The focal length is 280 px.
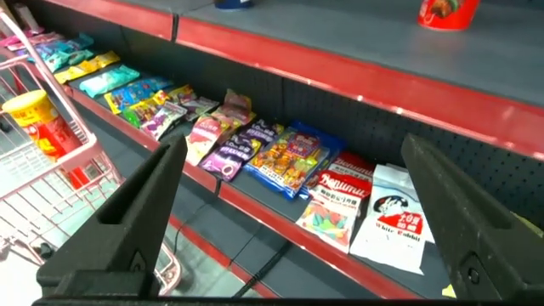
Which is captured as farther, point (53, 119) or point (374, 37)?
point (53, 119)

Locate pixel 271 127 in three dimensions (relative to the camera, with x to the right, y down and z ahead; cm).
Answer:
(-0.4, -8.1, 87.0)

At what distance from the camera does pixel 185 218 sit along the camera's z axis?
45.54 inches

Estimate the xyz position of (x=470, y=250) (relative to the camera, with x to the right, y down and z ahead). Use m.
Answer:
(0.058, 0.028, 0.082)

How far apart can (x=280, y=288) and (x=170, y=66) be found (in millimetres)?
936

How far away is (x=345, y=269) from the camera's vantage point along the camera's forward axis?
0.60m

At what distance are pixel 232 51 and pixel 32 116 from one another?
0.39 metres

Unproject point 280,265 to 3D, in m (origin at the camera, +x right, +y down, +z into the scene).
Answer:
(0.028, 0.402, 1.010)

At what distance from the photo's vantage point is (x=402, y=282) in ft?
1.79

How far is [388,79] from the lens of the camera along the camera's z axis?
11.83 inches

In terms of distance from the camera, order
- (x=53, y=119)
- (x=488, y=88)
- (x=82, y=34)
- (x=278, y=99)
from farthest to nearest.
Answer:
1. (x=82, y=34)
2. (x=278, y=99)
3. (x=53, y=119)
4. (x=488, y=88)

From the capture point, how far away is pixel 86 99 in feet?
3.58

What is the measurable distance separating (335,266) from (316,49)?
46.9cm

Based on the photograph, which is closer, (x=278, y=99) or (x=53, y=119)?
(x=53, y=119)

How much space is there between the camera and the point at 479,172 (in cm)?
62.9

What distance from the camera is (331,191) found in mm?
660

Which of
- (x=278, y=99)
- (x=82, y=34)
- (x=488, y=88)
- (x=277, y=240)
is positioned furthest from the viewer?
(x=82, y=34)

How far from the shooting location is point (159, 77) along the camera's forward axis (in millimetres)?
1163

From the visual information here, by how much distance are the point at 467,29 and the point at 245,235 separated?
94.3 centimetres

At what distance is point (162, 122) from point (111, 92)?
0.29 meters

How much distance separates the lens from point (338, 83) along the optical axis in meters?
0.33

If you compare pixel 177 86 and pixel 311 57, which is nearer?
pixel 311 57

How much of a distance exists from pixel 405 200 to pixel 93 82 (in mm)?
1187
